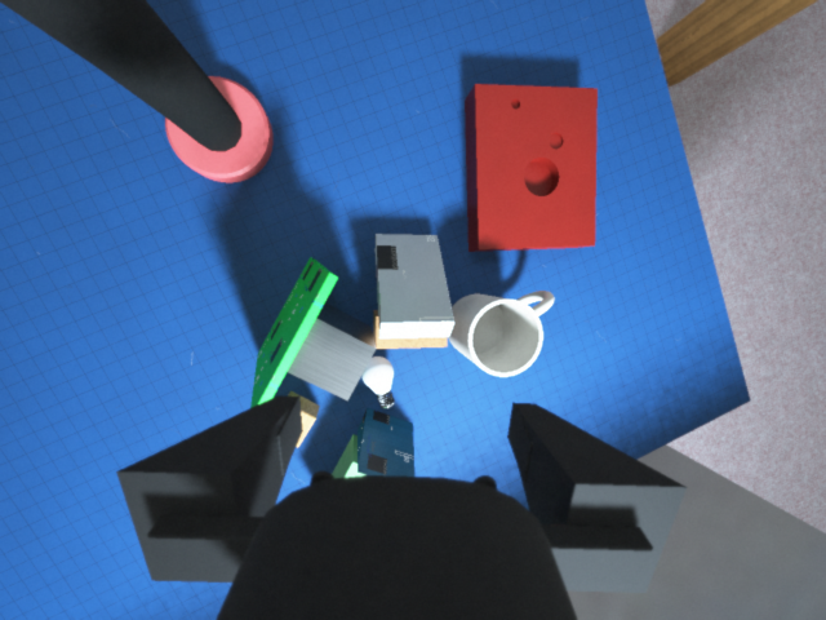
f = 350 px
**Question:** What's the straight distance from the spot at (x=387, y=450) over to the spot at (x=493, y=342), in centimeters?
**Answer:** 16.4

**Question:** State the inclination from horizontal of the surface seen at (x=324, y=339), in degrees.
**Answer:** 0

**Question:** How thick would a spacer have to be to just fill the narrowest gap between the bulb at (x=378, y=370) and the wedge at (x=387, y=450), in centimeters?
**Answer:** 1.5

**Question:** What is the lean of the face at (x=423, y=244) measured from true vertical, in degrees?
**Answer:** 48

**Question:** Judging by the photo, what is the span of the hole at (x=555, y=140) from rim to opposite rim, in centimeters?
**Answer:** 1.6

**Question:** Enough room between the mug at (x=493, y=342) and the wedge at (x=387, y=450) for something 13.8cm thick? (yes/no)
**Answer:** no

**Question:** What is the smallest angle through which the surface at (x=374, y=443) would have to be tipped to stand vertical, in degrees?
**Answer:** 19

